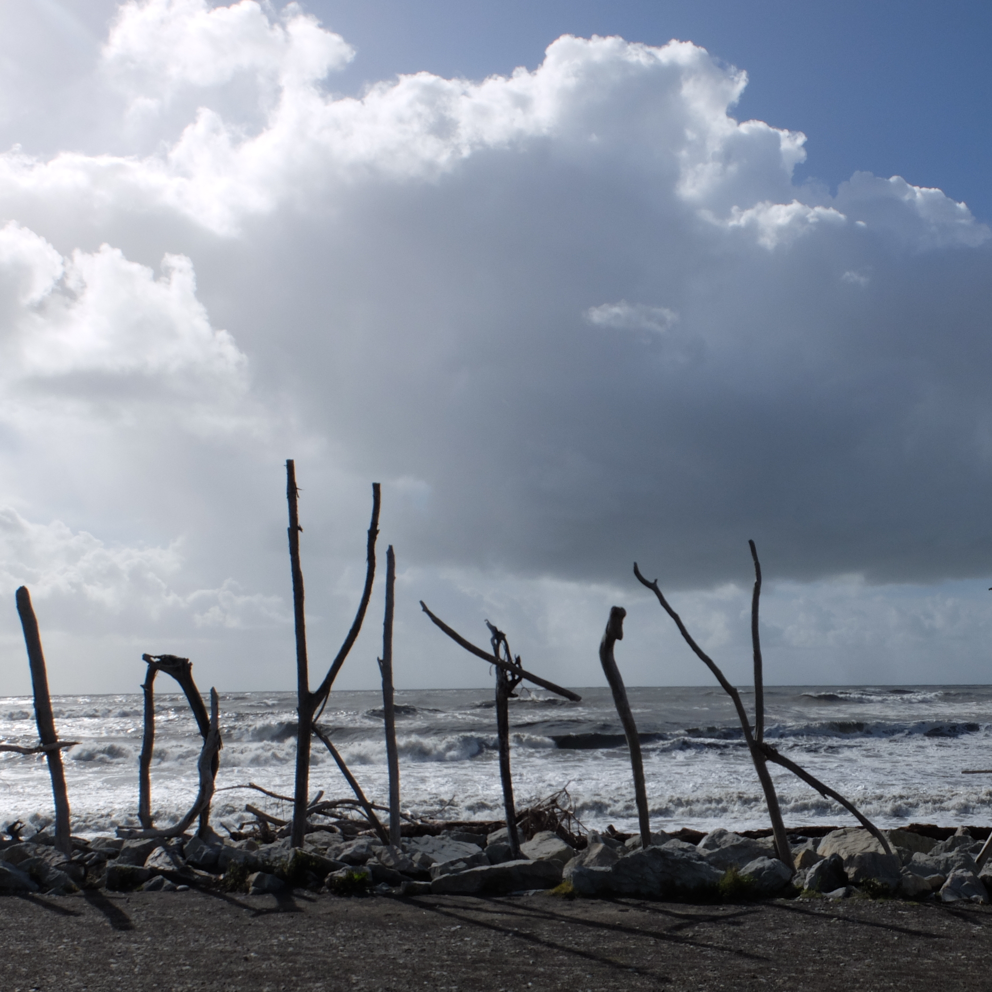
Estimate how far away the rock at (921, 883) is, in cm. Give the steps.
Endpoints: (899, 879), (940, 887)
Physical span ≈ 33.5 cm
Apparent span = √((940 - 899)² + (887 - 879)²) = 42 px
Focal length ≈ 920 px
Depth = focal length · physical span / apparent span = 920 · 33.5 / 42 = 733.8 cm
